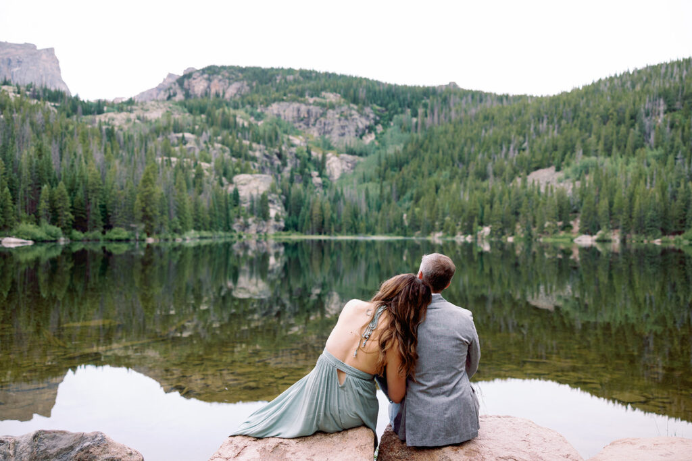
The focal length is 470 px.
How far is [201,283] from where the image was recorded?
71.9 feet

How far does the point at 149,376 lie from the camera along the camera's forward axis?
877 centimetres

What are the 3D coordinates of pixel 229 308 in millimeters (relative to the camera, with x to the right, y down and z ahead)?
(-3936, 2647, 15734)

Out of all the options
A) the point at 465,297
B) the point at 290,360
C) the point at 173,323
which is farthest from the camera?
the point at 465,297

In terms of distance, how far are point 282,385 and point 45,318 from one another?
888 centimetres

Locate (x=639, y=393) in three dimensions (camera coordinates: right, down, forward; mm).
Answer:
(5007, 2777, 7945)

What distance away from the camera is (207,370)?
9.12 meters

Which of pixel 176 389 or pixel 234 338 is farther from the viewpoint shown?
pixel 234 338

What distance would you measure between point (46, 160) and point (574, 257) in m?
81.4

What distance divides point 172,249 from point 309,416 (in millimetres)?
53627

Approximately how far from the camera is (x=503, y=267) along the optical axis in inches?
1249

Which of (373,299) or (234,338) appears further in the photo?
(234,338)

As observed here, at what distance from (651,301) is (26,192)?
82.3 metres

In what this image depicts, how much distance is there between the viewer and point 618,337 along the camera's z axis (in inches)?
468

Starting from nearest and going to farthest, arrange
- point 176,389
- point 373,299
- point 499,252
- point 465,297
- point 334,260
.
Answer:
point 373,299
point 176,389
point 465,297
point 334,260
point 499,252

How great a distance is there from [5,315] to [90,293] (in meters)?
4.59

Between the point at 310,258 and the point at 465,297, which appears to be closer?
the point at 465,297

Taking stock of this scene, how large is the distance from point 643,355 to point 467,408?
7939mm

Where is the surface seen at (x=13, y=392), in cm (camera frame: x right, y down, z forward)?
(-544, 265, 762)

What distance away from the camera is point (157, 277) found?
23.7 m

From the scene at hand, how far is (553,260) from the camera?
1566 inches

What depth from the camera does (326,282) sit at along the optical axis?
78.6 feet

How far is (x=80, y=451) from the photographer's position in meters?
4.70
